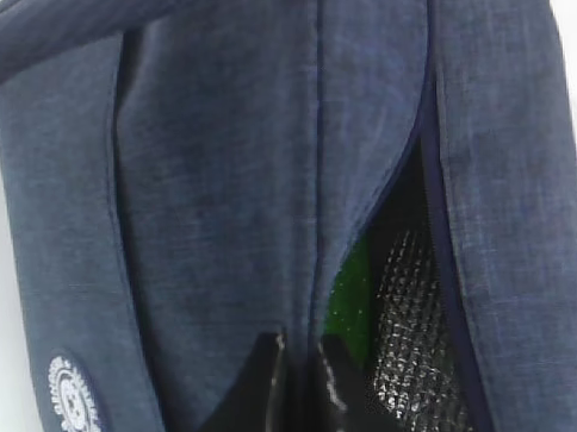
Could you estimate how far the surface at (248, 431) is from the camera, in cm? Round it. Just the number.
Answer: 9
What's the depth of the surface at (1, 381) in this frame, in cm? Round it. Just the number.
Answer: 23
Guess how far the surface at (347, 393) is from the lens. Measure in cm. Round it. Just the number.
Answer: 10
